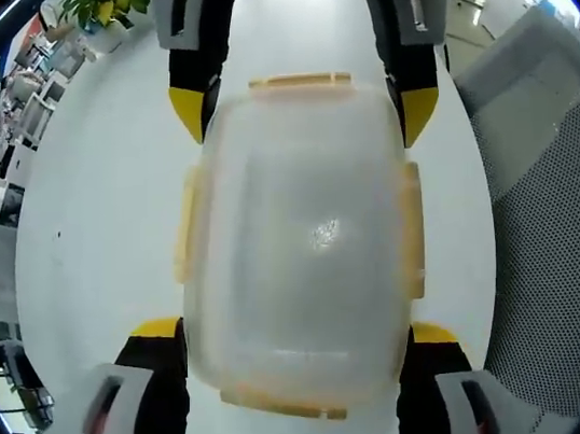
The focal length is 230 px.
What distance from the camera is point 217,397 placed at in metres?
0.153

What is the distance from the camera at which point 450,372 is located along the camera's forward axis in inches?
2.02

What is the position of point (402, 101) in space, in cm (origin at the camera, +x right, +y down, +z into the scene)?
(5.3, -5.5, 8.9)

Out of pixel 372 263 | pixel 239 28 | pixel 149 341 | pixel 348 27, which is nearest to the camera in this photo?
pixel 149 341

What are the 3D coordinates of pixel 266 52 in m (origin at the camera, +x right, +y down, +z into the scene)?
(-0.031, -0.204, 0.229)

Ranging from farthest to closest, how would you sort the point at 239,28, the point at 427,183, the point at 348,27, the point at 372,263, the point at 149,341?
1. the point at 239,28
2. the point at 348,27
3. the point at 427,183
4. the point at 372,263
5. the point at 149,341

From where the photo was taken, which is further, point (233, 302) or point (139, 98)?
point (139, 98)

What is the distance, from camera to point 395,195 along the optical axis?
15.0 centimetres

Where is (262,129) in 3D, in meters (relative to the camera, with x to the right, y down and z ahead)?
(-0.022, -0.070, 0.174)

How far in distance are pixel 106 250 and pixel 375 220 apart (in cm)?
29.5

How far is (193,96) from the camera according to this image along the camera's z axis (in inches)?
3.82

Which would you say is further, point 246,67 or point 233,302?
point 246,67

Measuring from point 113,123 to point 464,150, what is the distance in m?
0.474

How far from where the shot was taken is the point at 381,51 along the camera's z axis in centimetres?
8.0

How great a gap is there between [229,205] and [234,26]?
12.41 inches

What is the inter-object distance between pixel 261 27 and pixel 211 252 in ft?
1.040

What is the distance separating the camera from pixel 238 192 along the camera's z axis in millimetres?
169

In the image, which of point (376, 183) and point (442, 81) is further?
point (442, 81)

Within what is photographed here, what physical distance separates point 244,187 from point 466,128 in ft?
0.719

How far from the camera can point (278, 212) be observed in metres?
0.161

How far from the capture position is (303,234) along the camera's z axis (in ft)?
0.506

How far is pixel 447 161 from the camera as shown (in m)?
0.162

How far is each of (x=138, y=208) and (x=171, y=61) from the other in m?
0.184
